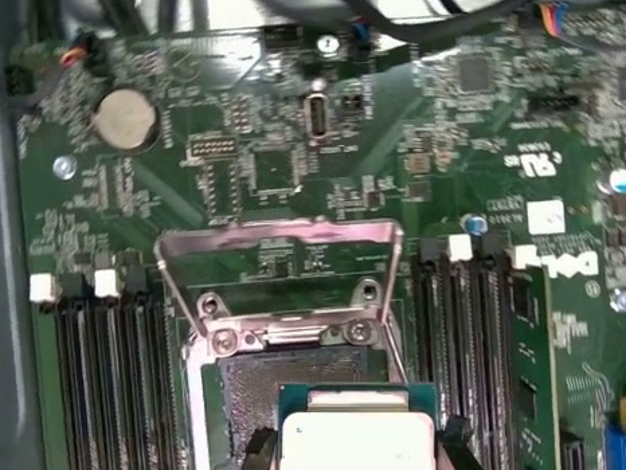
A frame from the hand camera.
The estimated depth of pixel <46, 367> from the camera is 187 millimetres.
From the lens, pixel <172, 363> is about 188 millimetres away.
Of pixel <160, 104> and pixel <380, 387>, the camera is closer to pixel <380, 387>.
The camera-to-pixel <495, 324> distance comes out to 186 millimetres.
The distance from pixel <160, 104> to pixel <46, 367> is 100 millimetres.
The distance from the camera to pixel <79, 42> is 168 millimetres.
